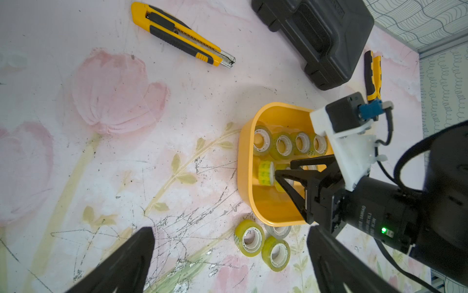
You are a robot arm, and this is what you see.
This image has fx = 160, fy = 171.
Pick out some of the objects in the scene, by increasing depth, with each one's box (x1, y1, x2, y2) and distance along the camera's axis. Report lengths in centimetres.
yellow black pliers: [131, 2, 235, 68], 22.9 cm
black plastic case: [252, 0, 374, 90], 29.8 cm
yellow black pliers: [364, 51, 382, 102], 42.0 cm

